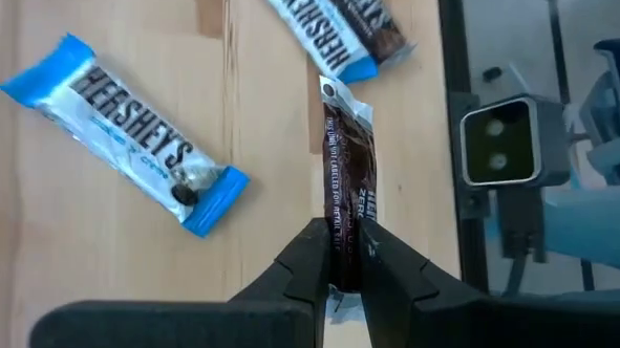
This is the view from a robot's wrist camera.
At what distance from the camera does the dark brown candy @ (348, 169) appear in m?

0.106 metres

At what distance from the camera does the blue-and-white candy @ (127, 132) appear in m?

0.144 metres

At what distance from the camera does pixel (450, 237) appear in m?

0.201 metres

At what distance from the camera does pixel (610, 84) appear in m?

0.917 metres

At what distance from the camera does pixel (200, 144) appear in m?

0.156 metres

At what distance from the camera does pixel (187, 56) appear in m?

0.158 metres

